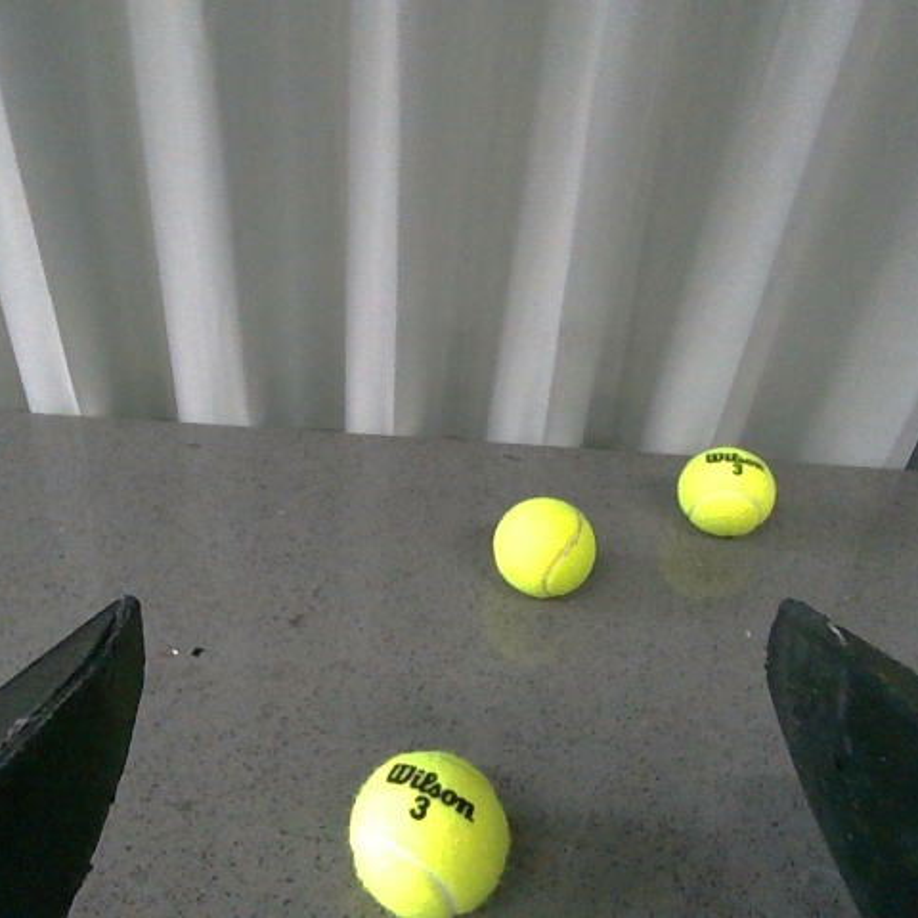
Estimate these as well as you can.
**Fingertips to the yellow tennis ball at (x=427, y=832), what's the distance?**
About 23.8 cm

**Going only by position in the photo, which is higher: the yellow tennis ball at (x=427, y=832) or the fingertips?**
The fingertips

